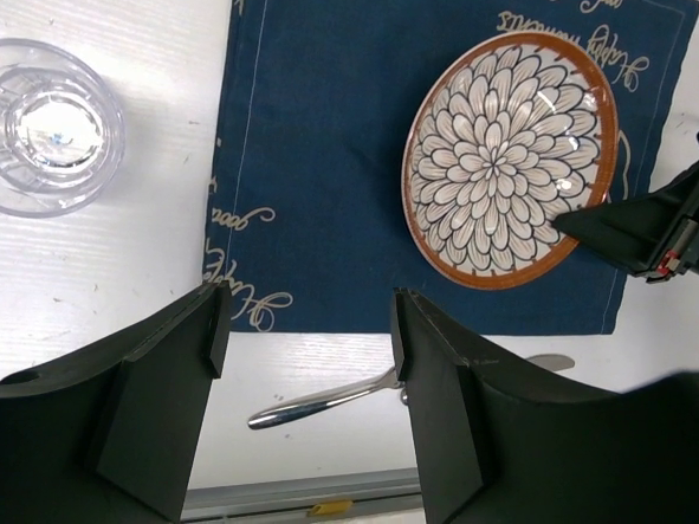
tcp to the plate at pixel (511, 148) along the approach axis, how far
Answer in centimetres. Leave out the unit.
24.9
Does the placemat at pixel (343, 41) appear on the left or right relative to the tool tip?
right
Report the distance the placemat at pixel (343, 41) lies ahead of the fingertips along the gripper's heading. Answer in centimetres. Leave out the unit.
26.0
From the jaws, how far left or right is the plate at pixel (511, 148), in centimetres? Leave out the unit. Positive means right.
17.0
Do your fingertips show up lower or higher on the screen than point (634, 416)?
higher
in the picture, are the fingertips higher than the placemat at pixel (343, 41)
no
